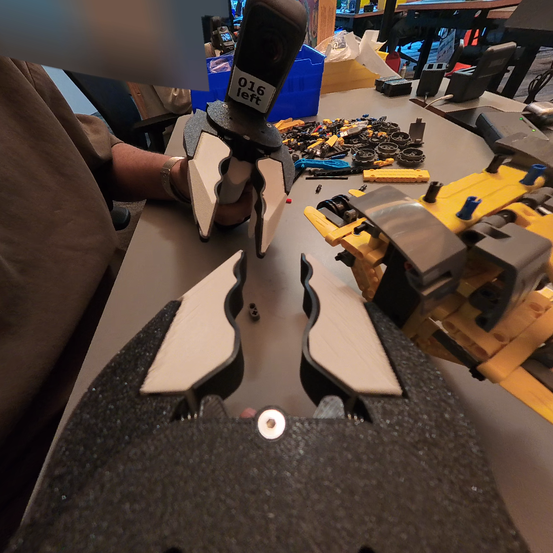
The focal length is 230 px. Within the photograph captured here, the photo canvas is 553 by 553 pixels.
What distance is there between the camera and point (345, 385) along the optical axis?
64mm

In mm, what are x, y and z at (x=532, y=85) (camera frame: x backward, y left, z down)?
(-1303, -1440, -1073)

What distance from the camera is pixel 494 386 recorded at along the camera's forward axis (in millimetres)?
163

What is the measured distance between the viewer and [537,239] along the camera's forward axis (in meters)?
0.09

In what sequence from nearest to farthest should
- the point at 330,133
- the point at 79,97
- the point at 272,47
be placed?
1. the point at 272,47
2. the point at 330,133
3. the point at 79,97

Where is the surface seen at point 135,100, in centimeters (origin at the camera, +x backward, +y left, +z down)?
(-146.4, 88.8, -110.9)

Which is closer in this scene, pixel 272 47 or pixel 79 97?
pixel 272 47

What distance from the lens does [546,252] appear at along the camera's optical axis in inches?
3.34

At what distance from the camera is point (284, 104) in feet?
1.73

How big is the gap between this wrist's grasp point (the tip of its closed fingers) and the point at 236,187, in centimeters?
11.6

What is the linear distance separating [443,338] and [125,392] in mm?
160

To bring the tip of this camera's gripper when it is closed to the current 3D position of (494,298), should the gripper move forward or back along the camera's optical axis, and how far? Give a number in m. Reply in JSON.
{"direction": "back", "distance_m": 0.045}

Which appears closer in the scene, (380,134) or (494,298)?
(494,298)

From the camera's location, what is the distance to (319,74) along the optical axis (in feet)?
1.61

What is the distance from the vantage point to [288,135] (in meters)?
0.47

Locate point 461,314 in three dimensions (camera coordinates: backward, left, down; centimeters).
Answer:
(-12.1, -9.7, 2.0)

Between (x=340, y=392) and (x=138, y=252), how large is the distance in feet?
0.99

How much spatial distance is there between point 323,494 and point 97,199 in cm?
36.7

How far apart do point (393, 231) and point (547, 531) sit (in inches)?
7.06

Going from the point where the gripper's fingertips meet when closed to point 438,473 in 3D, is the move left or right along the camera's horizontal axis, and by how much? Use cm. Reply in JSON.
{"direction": "right", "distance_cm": 3.1}

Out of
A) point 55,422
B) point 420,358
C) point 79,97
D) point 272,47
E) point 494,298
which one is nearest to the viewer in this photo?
point 420,358

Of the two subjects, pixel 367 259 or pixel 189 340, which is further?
pixel 367 259

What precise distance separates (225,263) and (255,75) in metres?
0.18

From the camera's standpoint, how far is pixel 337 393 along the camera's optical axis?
67 millimetres

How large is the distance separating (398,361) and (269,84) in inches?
9.42

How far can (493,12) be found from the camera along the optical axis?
1.42 m

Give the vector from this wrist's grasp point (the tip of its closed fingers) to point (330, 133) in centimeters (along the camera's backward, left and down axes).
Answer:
(-31.3, -10.8, -27.3)
